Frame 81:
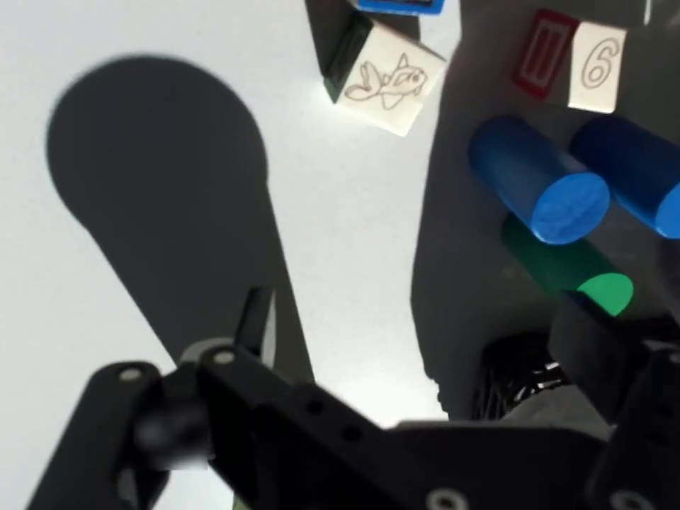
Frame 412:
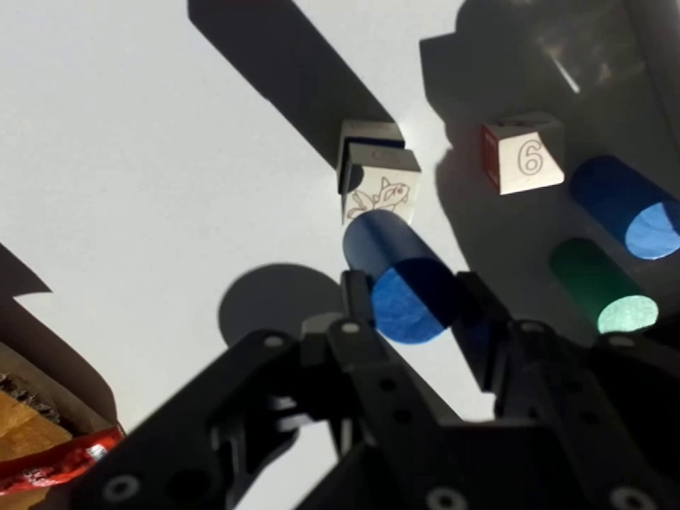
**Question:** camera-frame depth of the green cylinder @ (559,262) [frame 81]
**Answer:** Roughly 8.8 inches

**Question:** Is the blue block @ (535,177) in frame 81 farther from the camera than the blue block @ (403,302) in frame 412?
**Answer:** Yes

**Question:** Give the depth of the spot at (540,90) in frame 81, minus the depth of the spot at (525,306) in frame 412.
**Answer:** -5.1 inches

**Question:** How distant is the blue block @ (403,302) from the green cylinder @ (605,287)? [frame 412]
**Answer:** Roughly 6.0 inches

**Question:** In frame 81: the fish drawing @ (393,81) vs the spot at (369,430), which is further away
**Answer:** The fish drawing @ (393,81)

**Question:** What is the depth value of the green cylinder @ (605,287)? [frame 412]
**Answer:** Roughly 10.5 inches

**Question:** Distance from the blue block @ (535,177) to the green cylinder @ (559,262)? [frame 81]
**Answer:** Roughly 2.0 inches

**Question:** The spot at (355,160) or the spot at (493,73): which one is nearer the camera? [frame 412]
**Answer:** The spot at (355,160)

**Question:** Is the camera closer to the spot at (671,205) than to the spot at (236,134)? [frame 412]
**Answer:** Yes

